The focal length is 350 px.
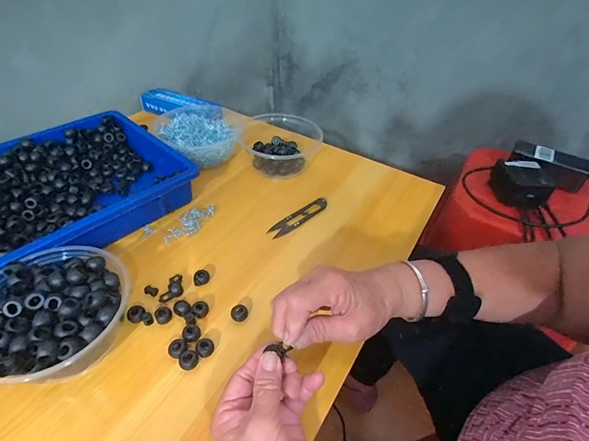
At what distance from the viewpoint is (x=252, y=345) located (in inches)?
13.71

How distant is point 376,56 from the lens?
32.42 inches

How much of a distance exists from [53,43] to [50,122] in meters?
0.12

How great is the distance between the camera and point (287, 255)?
443 millimetres

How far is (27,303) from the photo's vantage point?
0.981 feet

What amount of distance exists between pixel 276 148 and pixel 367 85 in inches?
18.30

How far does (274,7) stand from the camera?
35.79 inches

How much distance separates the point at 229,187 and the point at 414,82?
56.0 centimetres

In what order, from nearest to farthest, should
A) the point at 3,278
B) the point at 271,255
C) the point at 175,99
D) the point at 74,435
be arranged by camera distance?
the point at 74,435 → the point at 3,278 → the point at 271,255 → the point at 175,99

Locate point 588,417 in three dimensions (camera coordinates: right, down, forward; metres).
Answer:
(0.179, 0.120, 0.211)

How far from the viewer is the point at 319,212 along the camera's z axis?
1.632 ft

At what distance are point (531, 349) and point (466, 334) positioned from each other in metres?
0.07

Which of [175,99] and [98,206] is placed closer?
[98,206]

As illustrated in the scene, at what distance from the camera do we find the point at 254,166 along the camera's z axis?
1.838 feet

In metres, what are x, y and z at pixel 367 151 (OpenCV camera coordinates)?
(0.233, -0.220, 1.096)

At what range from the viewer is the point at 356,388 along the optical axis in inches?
29.90

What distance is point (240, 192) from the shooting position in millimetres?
520

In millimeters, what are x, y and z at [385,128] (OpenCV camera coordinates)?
(265, -268, 1004)

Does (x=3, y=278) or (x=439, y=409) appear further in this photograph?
(x=439, y=409)

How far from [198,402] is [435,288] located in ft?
0.78

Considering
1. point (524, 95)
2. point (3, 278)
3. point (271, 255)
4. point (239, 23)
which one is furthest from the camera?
point (239, 23)

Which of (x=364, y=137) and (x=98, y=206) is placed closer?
(x=98, y=206)

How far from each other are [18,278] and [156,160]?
284 mm
